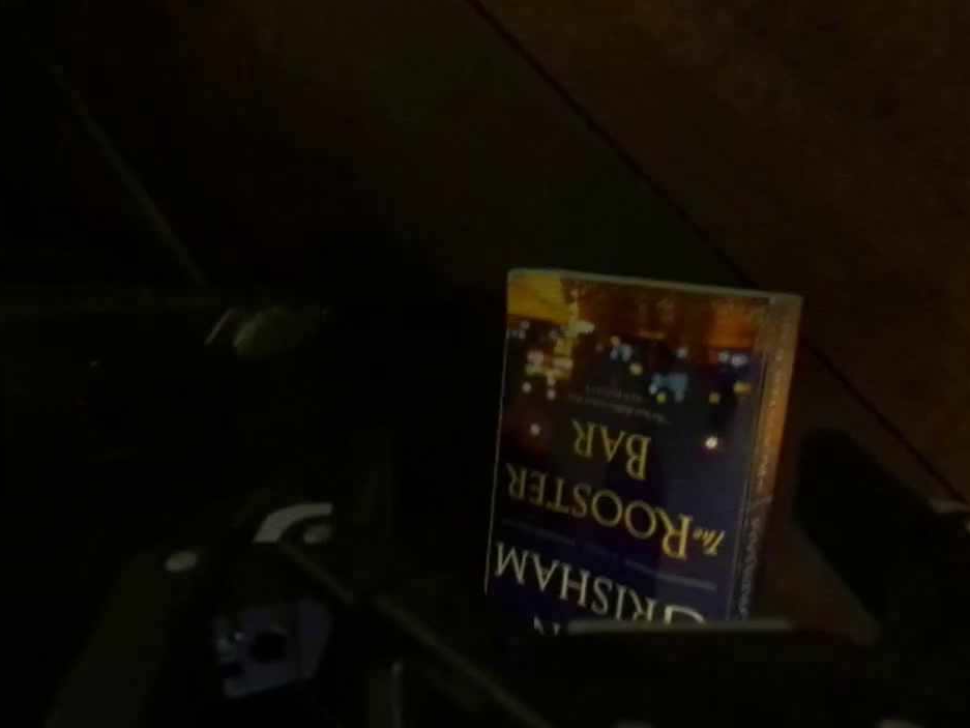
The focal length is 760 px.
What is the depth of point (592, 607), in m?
0.308
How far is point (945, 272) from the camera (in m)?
0.248
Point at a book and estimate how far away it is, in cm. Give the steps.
Pixel: (647, 361)
Opposite edges: (498, 446), (774, 475)
Apparent size = sqrt((774 - 498)**2 + (475 - 446)**2) = 278 px
Real size ~ 10.9 cm
Depth = focal length * real size / apparent size = 760 * 10.9 / 278 = 29.8 cm
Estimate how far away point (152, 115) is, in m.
0.475
